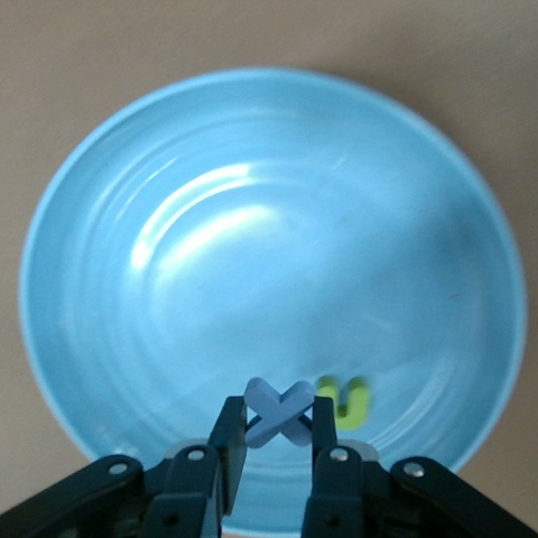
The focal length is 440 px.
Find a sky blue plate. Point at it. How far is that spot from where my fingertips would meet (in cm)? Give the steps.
Where the fingertips would meet: at (277, 438), depth ≈ 16.4 cm
Sky blue plate: at (272, 224), depth ≈ 18.1 cm
Forward = object depth − fingertip depth = 18.1 − 16.4 = 1.7 cm
Right of the fingertips ≈ -0.3 cm
Down from the fingertips ≈ -8.3 cm
Total distance = √(forward² + right² + down²) = √(1.7² + (-0.3)² + (-8.3)²) = 8.5 cm
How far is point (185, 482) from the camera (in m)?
0.11
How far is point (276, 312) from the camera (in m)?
0.19
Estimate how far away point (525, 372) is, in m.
0.20
